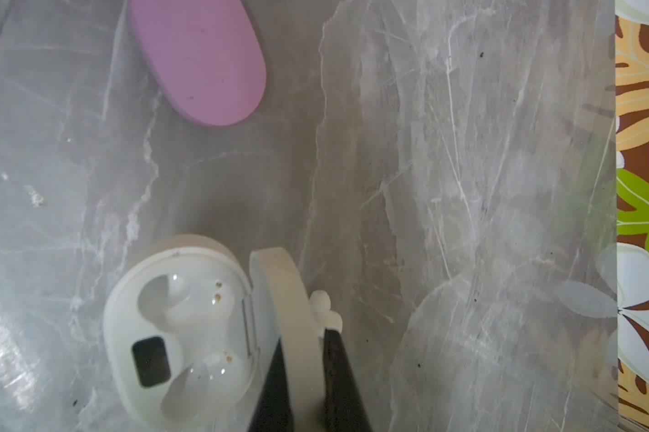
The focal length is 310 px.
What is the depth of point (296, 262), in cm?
17.1
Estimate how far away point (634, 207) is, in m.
0.423
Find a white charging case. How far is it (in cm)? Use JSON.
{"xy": [178, 339], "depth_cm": 9.3}
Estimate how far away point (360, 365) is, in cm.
20.3
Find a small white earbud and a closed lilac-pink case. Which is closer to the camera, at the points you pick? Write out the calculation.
Small white earbud: pixel (324, 310), depth: about 17.0 cm
Closed lilac-pink case: pixel (197, 37), depth: about 11.1 cm
Depths: 11.1 < 17.0
Closer: closed lilac-pink case
